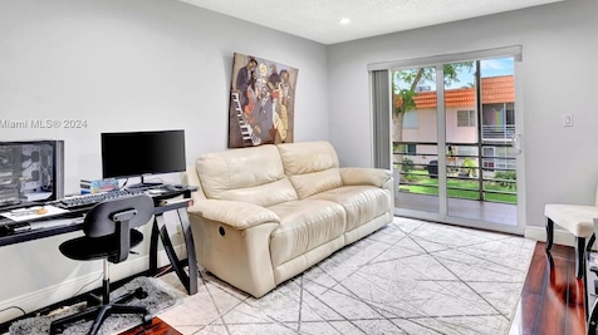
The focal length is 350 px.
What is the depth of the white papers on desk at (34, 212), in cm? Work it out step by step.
Opposite edges: (4, 217), (64, 208)
Real span ≈ 35.0 cm
Span in the image = √((64 - 4)² + (217 - 208)²) = 61 px
Depth = focal length · real span / span in the image = 350 · 35.0 / 61 = 200.8 cm
